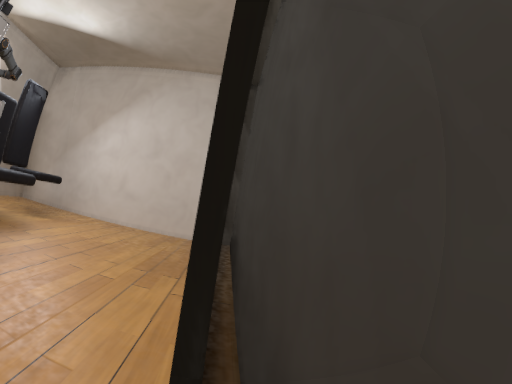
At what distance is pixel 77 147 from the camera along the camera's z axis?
10.938 ft

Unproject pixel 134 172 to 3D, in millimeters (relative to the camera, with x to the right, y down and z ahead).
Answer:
(-1888, -303, 3438)

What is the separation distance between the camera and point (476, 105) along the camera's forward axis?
86 mm

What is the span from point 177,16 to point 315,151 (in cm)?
302.7

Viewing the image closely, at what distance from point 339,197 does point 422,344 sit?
180mm

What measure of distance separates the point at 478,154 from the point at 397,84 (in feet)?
0.349

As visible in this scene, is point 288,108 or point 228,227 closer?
point 288,108

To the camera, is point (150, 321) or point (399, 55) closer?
point (399, 55)

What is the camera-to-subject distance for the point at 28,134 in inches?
96.48

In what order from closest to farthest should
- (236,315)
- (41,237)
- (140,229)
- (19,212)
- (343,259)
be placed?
(343,259) < (236,315) < (41,237) < (19,212) < (140,229)

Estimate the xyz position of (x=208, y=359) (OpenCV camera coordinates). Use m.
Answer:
(-0.169, 0.596, 0.709)

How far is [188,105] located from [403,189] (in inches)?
153.92

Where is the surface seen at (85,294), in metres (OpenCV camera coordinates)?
(-0.837, 0.503, 0.910)

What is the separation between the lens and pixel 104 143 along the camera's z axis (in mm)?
3403

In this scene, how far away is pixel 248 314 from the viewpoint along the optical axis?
0.717m

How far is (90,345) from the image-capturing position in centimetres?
56.7

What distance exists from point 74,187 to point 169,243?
2151 mm

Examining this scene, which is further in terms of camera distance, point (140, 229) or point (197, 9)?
point (140, 229)

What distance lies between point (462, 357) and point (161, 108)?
4106 mm

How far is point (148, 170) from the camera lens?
136.51 inches

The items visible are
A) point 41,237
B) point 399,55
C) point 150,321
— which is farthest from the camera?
point 41,237

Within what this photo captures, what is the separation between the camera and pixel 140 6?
2.079 m

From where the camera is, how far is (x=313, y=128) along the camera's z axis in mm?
396
